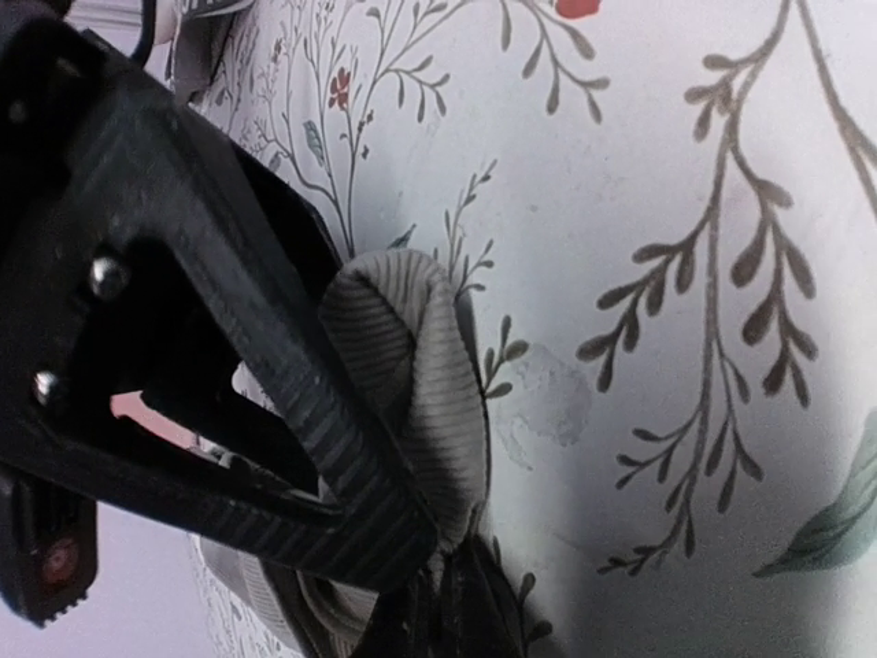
[INFO] the ribbed grey cloth near [388, 315] horizontal side vs hand: left
[INFO] axial distance tip to the ribbed grey cloth near [388, 315]: 3 cm
[INFO] gripper-frame vertical shift to the ribbed grey cloth near [388, 315]: up by 4 cm
